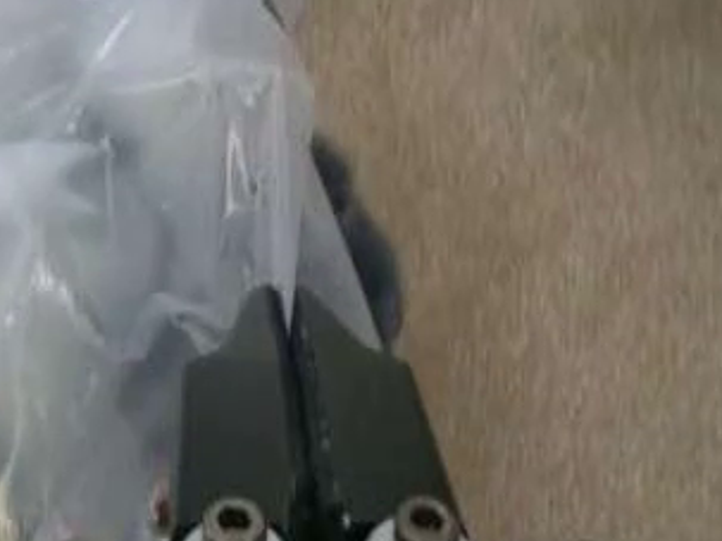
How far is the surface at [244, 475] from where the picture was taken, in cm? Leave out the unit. 9.8
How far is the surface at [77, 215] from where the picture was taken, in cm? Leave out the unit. 15.2
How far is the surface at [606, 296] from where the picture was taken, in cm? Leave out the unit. 45.9
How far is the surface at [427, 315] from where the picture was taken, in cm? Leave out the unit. 45.7
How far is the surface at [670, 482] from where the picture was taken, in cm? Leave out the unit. 43.4
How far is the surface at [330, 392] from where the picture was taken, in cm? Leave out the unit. 11.4
